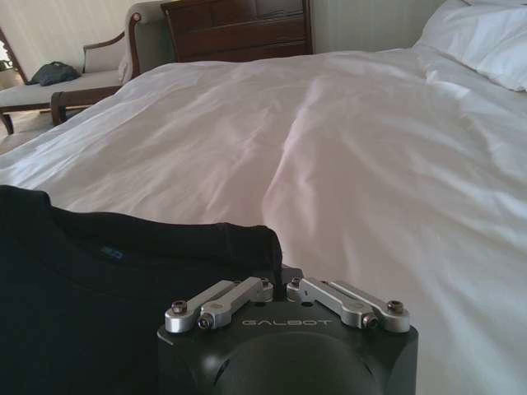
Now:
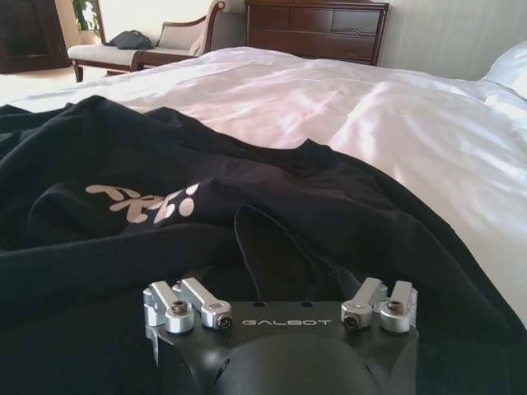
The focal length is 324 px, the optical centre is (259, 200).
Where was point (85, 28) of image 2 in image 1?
[2, 68]
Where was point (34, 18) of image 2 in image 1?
out of view
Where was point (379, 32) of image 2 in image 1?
[305, 7]
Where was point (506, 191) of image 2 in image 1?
[476, 232]
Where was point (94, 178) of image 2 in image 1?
out of view
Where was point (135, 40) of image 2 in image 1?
[58, 72]
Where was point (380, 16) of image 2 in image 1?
out of view
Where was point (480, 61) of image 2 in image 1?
[411, 14]
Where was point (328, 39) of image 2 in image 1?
[256, 26]
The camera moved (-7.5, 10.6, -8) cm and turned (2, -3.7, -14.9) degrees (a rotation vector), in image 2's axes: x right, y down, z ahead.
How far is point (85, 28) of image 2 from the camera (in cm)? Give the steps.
Same point in image 1: (2, 68)
Lens distortion: small
Without the rotation = (2, 68) rotated by (-2, 3.7, 14.9) degrees = (76, 31)
Parallax in x = 76 − 85 = -9 px, too small to triangulate
Estimated depth ≈ 432.8 cm
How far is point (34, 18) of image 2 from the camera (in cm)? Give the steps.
Same point in image 1: out of view, so can't triangulate
Estimated depth ≈ 375.9 cm
